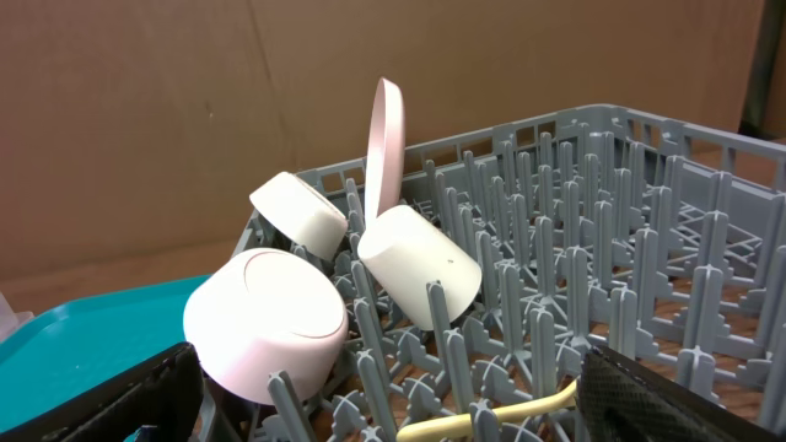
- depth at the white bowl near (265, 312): 25.1 centimeters.
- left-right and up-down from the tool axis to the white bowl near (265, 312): 7.9 centimeters to the left, 8.7 centimeters down.
